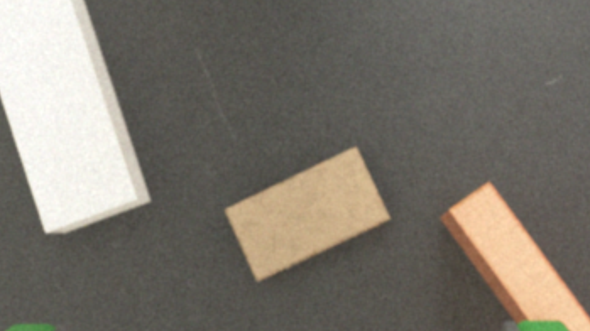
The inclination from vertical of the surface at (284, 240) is 90 degrees.
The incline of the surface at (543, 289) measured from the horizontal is 0 degrees.
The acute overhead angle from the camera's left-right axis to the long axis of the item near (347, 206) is 25 degrees.
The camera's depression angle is 79 degrees.
